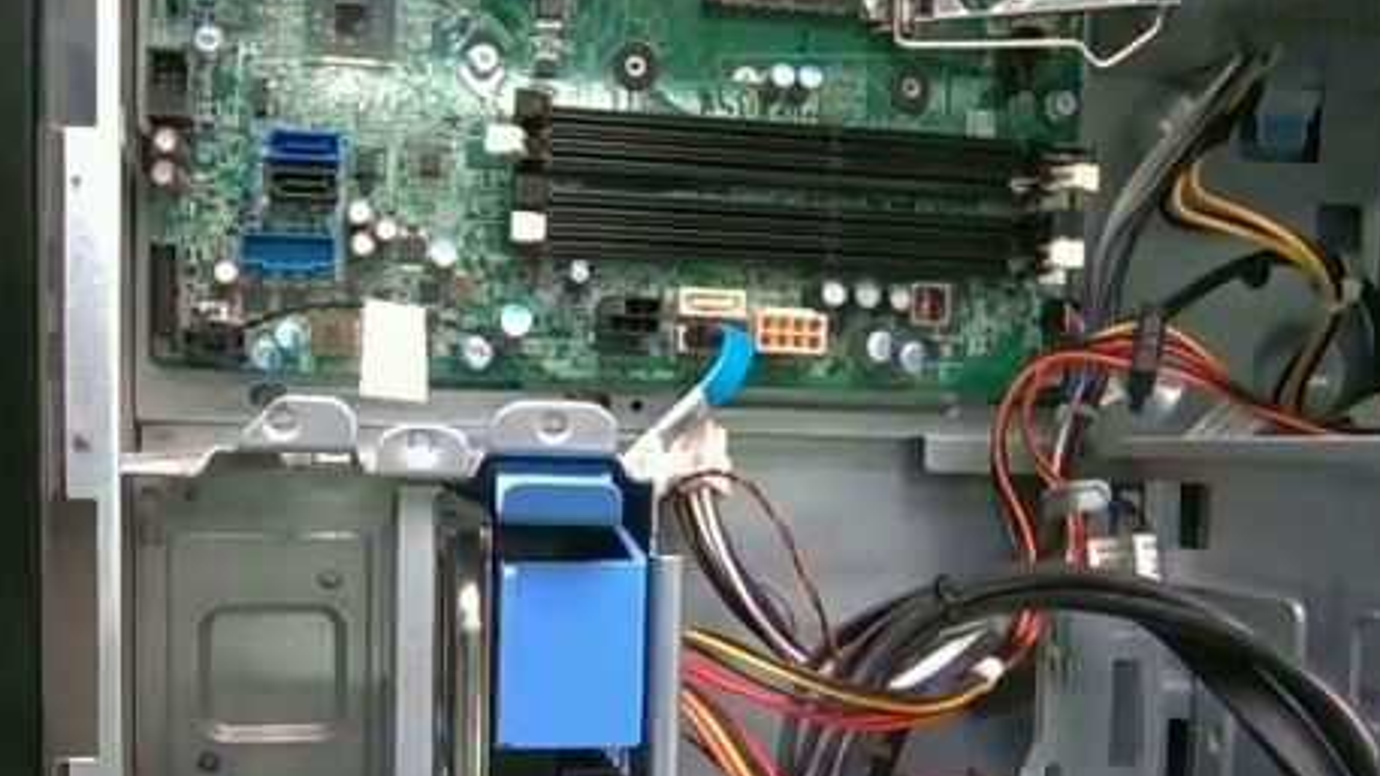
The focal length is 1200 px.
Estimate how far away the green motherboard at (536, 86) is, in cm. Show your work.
True size ≈ 24.6 cm
Edges: (146, 86), (1076, 86)
Size in the image = 1076 - 146 = 930 px
Distance = focal length × true size / size in the image = 1200 × 24.6 / 930 = 31.7 cm
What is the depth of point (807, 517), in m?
0.334
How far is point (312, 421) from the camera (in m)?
0.159
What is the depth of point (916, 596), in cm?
29.1
